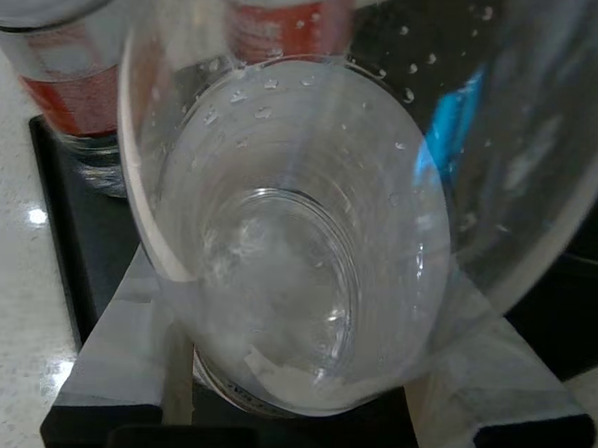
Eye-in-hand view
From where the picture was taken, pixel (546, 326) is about 23.7 cm away.
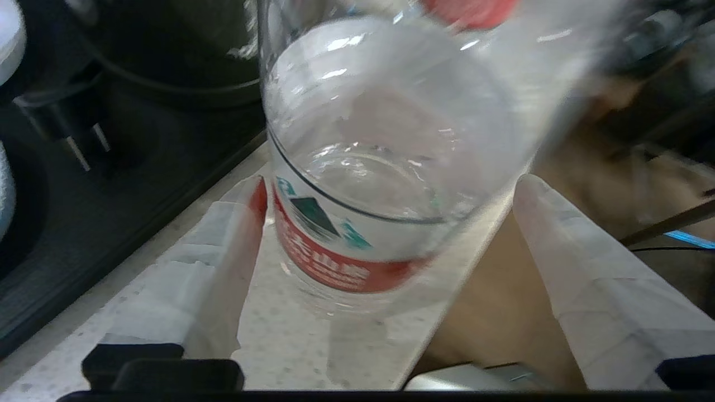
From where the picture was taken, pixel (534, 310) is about 112.6 cm away.
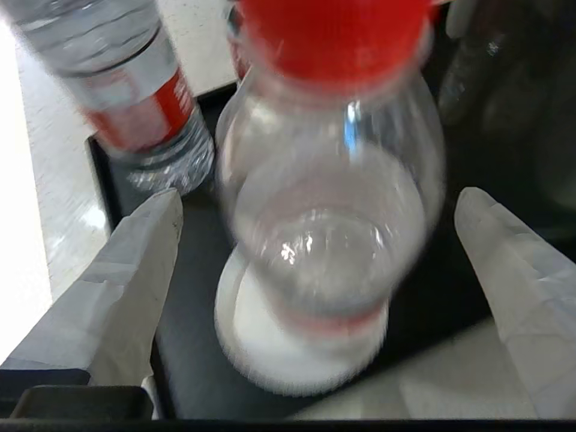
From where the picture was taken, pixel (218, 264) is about 27.5 cm away.
